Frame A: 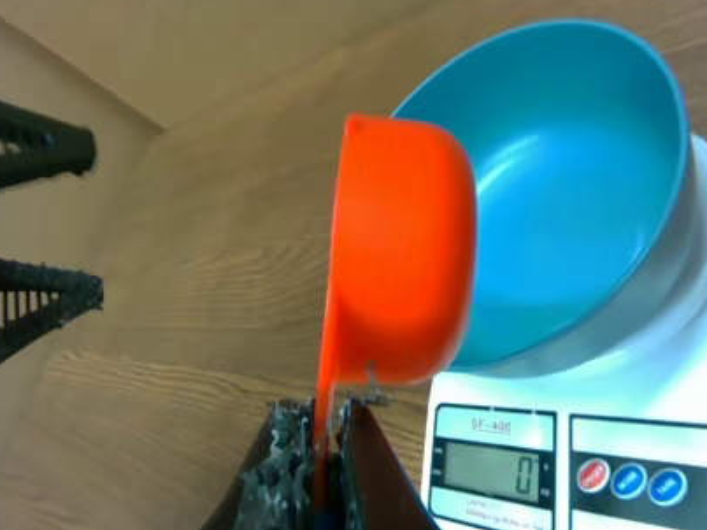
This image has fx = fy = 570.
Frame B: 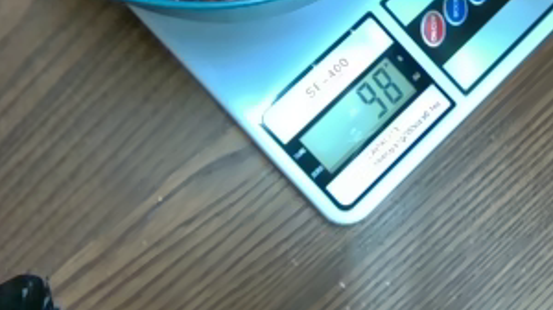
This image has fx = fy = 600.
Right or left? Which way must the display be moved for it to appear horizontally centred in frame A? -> left
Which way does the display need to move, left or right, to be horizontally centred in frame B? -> left
